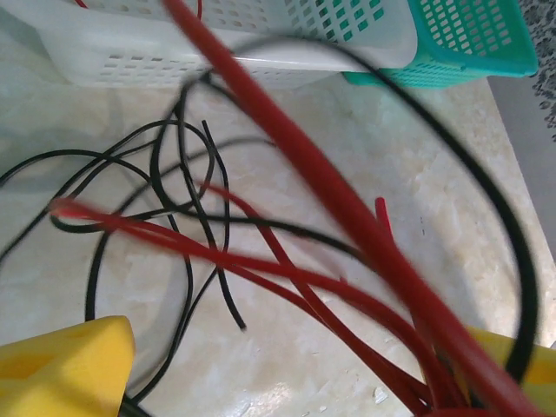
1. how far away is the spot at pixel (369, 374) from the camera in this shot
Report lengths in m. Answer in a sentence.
The estimated depth of the spot at pixel (369, 374) from the camera is 0.290 m.
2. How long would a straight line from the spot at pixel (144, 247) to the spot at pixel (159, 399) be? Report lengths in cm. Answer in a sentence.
The spot at pixel (159, 399) lies at a distance from the spot at pixel (144, 247) of about 9.1 cm.
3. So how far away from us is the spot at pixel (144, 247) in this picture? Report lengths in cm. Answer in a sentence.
Measured from the camera, the spot at pixel (144, 247) is 21.6 cm away.
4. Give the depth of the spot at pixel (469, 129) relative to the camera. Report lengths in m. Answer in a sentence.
The camera is separated from the spot at pixel (469, 129) by 0.500 m.
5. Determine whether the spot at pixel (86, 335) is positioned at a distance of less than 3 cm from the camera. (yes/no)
no
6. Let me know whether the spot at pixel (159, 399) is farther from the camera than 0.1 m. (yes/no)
yes
